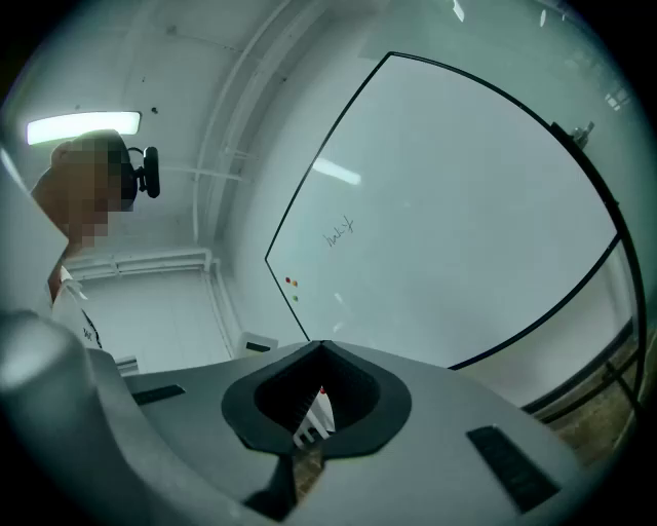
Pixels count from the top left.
In terms of distance to the camera, which is greater: the surface at <312, 135> or the surface at <342, 247>?
A: the surface at <342, 247>
B: the surface at <312, 135>
B
what is distance between the surface at <236, 237> and the surface at <432, 155>
A: 2353 millimeters
B: 1129 millimeters
C: 542 millimeters
A
From the surface at <335, 325>, how far is the surface at <316, 185>?
A: 2347 millimeters
B: 1165 millimeters
C: 578 millimeters
C
